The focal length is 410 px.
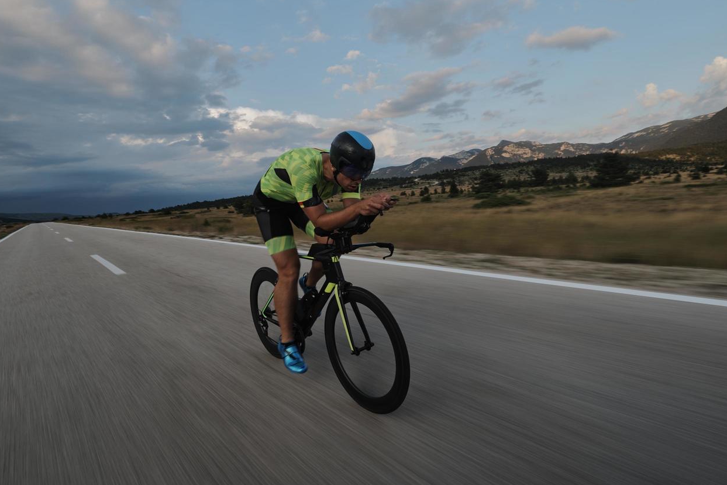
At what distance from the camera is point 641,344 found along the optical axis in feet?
9.39

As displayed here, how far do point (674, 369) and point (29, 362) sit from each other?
15.4 ft

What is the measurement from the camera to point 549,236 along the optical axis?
865 cm

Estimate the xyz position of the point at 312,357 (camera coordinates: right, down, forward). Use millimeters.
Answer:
(-388, 875, 3159)

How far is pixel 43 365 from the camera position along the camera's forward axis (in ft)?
10.9

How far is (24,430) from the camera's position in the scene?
7.67 ft

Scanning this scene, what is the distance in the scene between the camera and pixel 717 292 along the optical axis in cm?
408

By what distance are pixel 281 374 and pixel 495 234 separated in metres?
7.81

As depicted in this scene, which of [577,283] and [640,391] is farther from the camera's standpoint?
[577,283]

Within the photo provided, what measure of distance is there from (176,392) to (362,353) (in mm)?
1248

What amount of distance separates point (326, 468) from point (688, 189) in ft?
103

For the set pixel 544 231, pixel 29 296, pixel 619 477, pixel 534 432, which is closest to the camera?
pixel 619 477

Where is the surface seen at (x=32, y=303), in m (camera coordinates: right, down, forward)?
(-4.41, 0.80, 5.63)

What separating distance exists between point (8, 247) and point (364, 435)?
868 inches

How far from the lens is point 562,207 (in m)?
21.4

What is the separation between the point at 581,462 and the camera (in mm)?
1740

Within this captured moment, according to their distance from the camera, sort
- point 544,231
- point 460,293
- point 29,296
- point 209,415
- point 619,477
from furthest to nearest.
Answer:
1. point 544,231
2. point 29,296
3. point 460,293
4. point 209,415
5. point 619,477

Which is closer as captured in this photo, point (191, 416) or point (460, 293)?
point (191, 416)

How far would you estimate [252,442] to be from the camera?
2.08m

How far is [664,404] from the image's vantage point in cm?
212

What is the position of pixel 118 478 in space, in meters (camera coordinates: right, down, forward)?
(-1.07, 1.03, 1.87)

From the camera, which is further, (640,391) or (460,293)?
(460,293)

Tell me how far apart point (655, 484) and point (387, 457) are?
1073 millimetres
